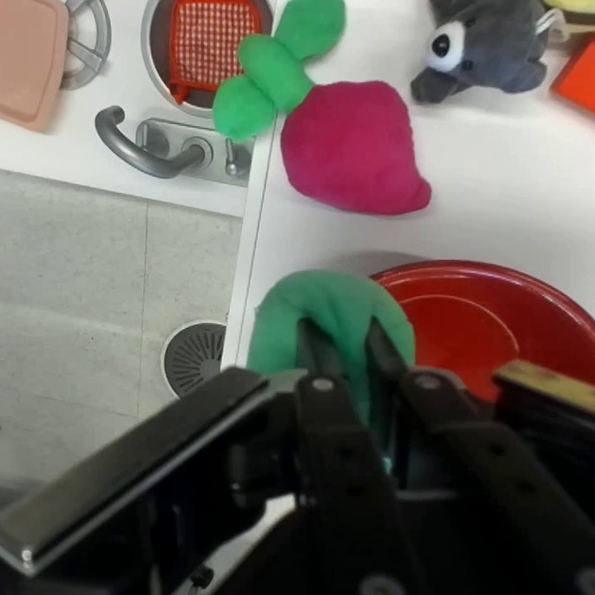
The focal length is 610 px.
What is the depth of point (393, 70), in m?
0.294
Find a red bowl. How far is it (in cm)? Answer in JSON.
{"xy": [491, 316], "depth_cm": 32.6}
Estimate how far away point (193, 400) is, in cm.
11.7
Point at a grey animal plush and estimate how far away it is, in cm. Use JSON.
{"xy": [487, 40], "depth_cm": 23.6}
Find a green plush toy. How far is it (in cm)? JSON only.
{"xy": [336, 298], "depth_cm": 17.3}
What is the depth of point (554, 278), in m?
0.313
